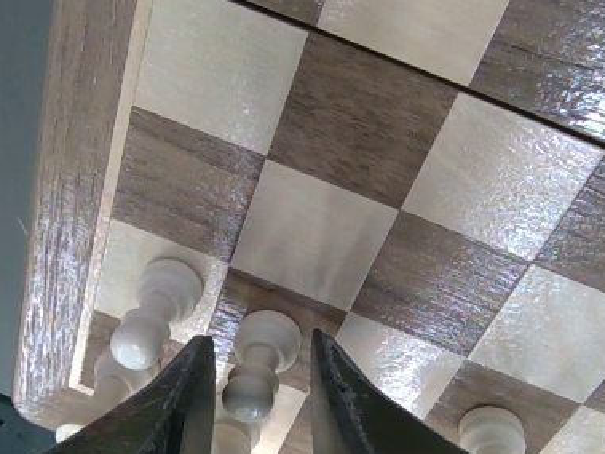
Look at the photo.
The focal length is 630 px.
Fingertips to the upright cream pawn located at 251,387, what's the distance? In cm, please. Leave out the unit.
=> 1.4
